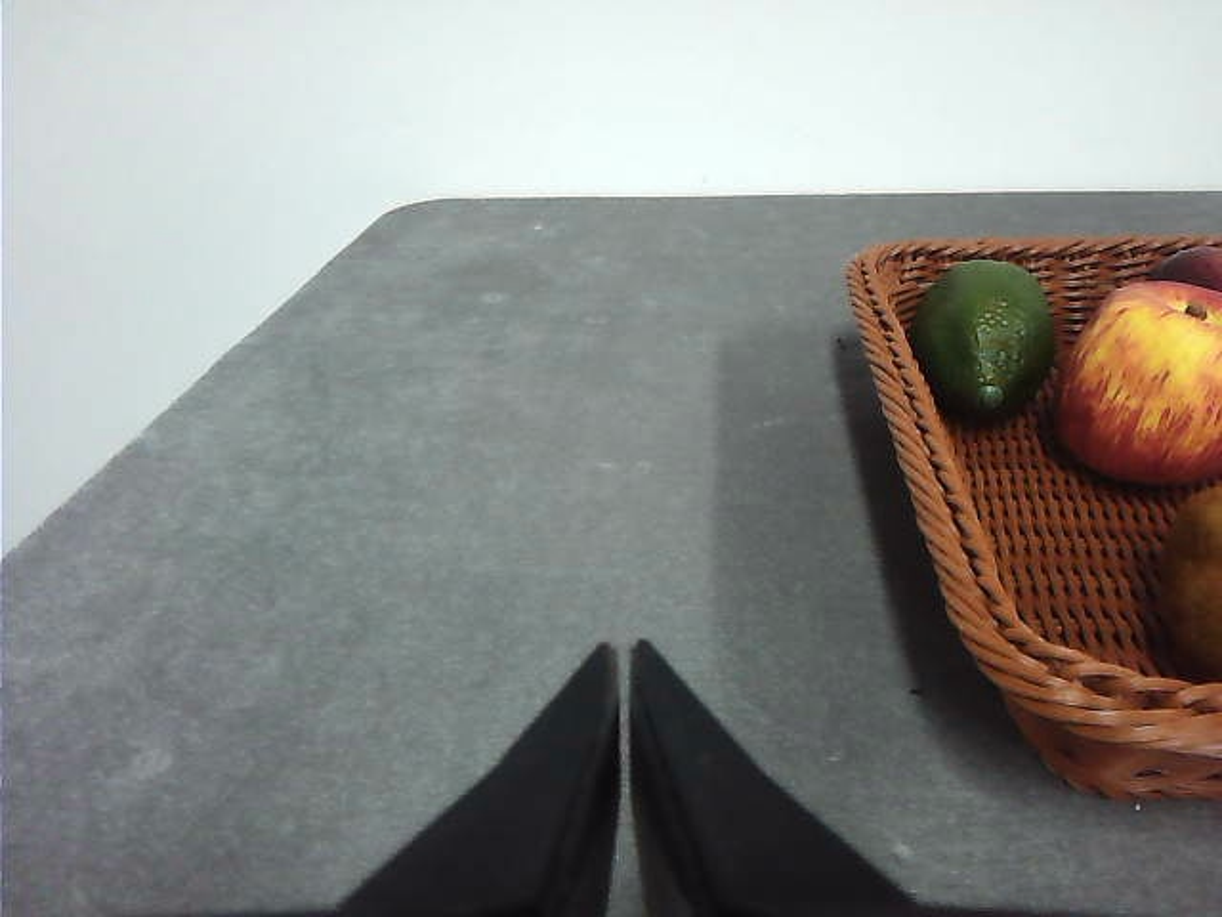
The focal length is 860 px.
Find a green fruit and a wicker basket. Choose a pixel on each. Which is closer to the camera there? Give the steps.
Green fruit: at (984, 337), depth ≈ 34.8 cm
Wicker basket: at (953, 518), depth ≈ 24.3 cm
Comparison: 24.3 < 34.8
Answer: wicker basket
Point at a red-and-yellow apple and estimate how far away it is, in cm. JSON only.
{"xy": [1146, 379], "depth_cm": 29.7}
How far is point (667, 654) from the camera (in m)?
0.282
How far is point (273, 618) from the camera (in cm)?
30.2
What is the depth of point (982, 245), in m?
0.407
